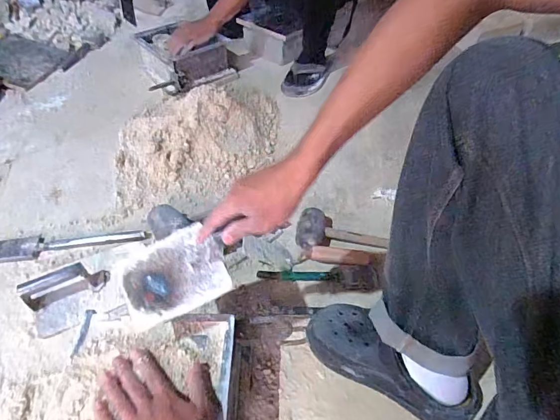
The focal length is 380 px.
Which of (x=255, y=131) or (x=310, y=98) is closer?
(x=255, y=131)

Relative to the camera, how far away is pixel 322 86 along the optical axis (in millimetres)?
1274

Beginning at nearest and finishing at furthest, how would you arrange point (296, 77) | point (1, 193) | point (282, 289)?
point (282, 289)
point (1, 193)
point (296, 77)

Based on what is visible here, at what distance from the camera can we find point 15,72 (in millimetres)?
1263

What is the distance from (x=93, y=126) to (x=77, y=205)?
33.7 cm

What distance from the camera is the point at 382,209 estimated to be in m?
0.930

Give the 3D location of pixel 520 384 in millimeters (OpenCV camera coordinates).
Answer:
(223, 162, 355)

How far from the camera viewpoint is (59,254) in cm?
79.3

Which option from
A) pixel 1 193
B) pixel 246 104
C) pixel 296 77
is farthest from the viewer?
pixel 296 77

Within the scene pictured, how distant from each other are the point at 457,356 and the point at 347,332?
175 millimetres

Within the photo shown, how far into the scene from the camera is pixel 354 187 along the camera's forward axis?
0.973 m

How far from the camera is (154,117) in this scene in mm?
1020

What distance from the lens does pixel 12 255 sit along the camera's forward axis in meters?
0.780

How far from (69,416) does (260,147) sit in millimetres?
740

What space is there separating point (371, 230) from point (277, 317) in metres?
0.317

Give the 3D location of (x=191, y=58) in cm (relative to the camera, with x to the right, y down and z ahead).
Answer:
(-26.9, -46.0, 116.1)

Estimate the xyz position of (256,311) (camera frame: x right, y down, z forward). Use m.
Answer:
(-0.044, 0.189, 0.713)

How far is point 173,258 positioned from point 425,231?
1.079ft

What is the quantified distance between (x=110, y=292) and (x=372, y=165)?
0.704 m

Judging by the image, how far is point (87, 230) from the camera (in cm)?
84.0

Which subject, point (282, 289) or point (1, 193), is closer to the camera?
point (282, 289)

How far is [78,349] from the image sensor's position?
53.9 centimetres
